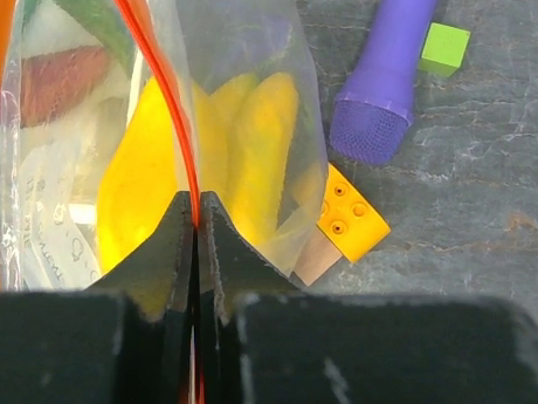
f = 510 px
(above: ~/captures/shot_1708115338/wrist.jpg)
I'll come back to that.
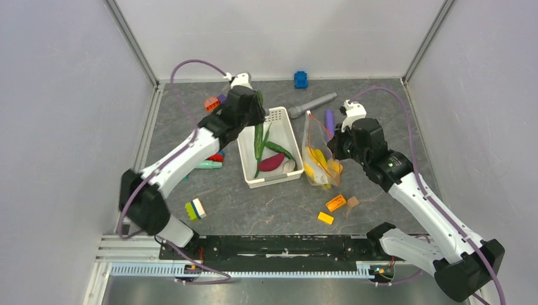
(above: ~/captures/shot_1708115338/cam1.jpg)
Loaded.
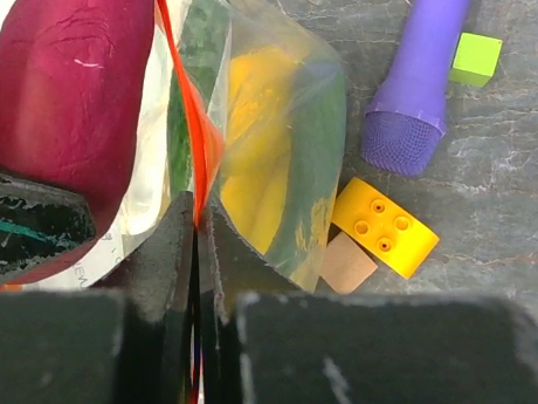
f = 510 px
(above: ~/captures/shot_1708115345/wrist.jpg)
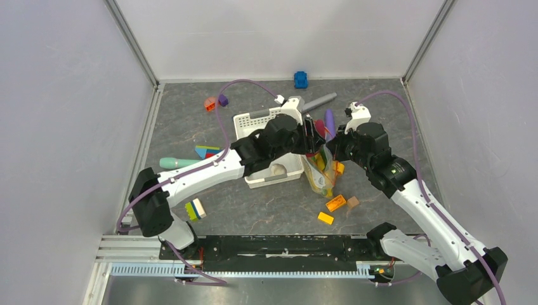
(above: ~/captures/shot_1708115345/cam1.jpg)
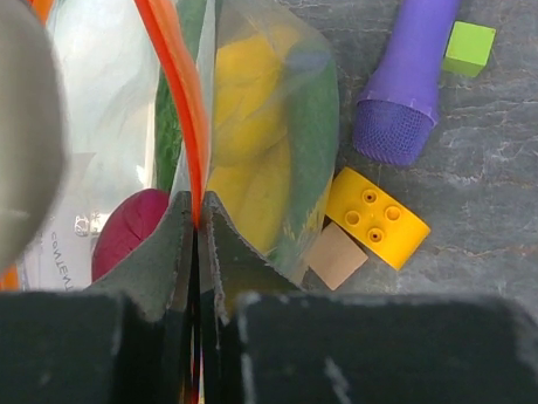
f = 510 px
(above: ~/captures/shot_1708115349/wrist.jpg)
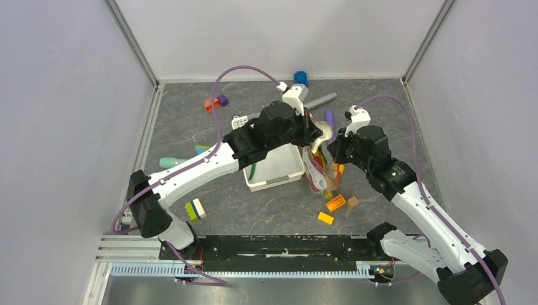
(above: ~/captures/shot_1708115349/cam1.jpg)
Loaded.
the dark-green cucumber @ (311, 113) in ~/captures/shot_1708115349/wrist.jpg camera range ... 31 cm
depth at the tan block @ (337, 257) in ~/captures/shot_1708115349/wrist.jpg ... 31 cm
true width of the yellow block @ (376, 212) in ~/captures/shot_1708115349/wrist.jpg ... 3 cm
